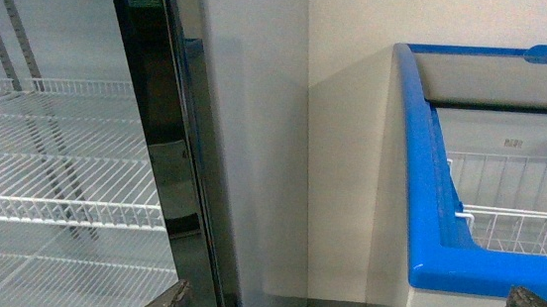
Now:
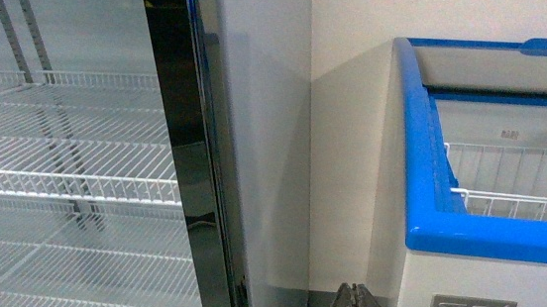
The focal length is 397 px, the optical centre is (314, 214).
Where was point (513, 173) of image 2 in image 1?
[516, 182]
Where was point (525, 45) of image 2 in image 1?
[530, 51]
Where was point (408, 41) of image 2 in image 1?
[409, 47]
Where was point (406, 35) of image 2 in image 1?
[407, 40]
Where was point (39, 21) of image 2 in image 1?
[26, 27]
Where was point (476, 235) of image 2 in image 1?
[483, 273]
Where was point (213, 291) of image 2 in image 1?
out of view
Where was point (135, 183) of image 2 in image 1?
[123, 206]
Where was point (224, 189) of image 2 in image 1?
[214, 222]
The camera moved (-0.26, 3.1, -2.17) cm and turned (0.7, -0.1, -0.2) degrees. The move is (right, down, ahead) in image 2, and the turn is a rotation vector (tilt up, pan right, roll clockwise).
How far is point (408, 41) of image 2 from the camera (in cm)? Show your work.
Same point in image 1: (409, 47)
Lens distortion: small
With the camera's turn undone = (409, 47) rotated by (-0.7, 0.1, 0.2) degrees = (410, 53)
Parallax in y = 53 - 41 = 12 px
Pixels from centre = 53 - 214 = -161 px
Depth = (focal length * move down - pixels from centre * move ahead) / parallax = (397 * 3.1 - (-161) * (-2.17)) / 12 = (1230.7 - 349.37) / 12 = 881.33 / 12 = 73.4 cm
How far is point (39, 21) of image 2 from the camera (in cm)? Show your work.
Same point in image 1: (26, 27)
Lens distortion: small
With the camera's turn undone = (26, 27) rotated by (-0.7, 0.1, 0.2) degrees = (29, 32)
Parallax in y = 32 - 21 = 11 px
Pixels from centre = 32 - 214 = -182 px
Depth = (focal length * move down - pixels from centre * move ahead) / parallax = (397 * 3.1 - (-182) * (-2.17)) / 11 = (1230.7 - 394.94) / 11 = 835.76 / 11 = 76.0 cm
